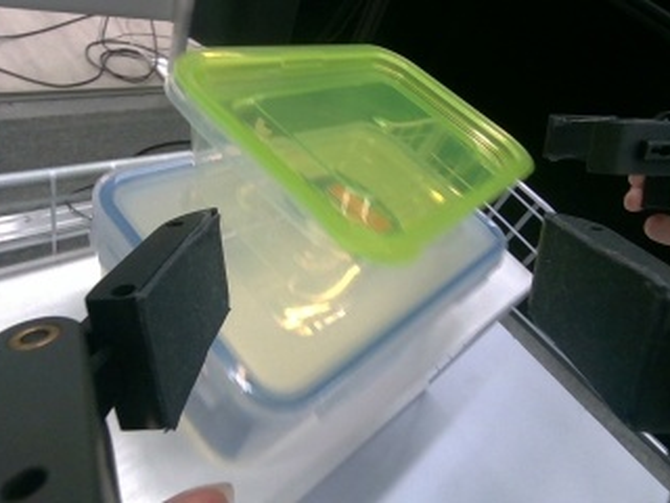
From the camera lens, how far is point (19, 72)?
1612 millimetres

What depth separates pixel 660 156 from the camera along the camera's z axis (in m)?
0.198

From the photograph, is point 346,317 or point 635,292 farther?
point 346,317

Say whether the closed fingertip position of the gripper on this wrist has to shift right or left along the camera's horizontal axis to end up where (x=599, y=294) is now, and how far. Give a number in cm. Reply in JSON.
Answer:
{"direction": "right", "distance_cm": 3.8}

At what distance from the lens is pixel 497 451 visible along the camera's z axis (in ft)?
1.617

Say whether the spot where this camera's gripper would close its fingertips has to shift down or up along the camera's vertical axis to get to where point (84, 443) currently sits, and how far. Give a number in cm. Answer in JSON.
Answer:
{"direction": "down", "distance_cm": 1.8}

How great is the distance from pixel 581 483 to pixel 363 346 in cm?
48.0

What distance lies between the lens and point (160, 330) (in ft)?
0.236

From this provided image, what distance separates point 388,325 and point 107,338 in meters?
0.135

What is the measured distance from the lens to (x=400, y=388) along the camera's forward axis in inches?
10.05

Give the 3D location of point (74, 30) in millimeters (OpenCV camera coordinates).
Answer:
(-1092, -928, 1929)

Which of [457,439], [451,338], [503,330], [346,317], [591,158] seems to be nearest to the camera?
[346,317]

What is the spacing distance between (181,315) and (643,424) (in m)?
0.084

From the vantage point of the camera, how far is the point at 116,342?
6.8 centimetres

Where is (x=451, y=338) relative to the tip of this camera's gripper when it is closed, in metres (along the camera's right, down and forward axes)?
(0.062, 0.054, 0.182)

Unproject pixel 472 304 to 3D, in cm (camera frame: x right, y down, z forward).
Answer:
(9.9, 3.8, 32.4)

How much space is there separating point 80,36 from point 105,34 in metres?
0.109

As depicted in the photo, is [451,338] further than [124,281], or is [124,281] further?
[451,338]

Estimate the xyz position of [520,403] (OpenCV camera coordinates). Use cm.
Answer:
(23.0, 18.8, 55.3)

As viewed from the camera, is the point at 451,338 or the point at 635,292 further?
the point at 451,338

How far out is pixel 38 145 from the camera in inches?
56.32

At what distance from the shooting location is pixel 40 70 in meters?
1.671

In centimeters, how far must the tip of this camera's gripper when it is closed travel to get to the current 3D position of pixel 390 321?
8.5

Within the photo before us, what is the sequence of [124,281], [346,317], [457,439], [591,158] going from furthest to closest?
[457,439] > [591,158] > [346,317] > [124,281]

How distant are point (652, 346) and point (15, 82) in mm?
1976

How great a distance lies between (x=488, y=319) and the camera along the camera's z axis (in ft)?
1.056

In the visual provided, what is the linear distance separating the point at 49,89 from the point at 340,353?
1.863 metres
